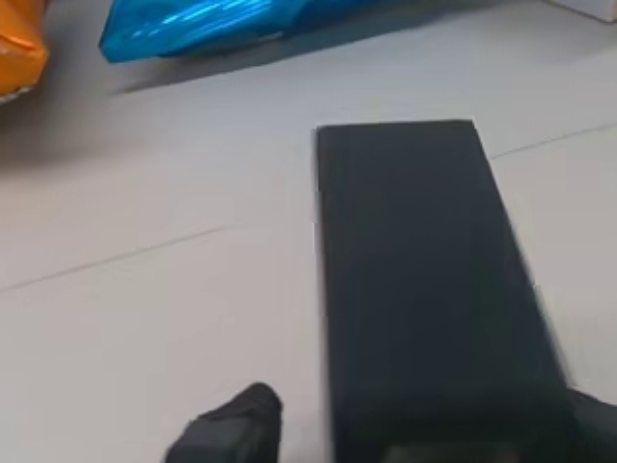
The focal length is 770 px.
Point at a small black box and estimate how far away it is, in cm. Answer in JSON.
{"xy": [428, 370], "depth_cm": 7.7}
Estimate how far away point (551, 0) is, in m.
0.295
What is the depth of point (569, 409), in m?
0.075
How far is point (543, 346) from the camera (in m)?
0.079
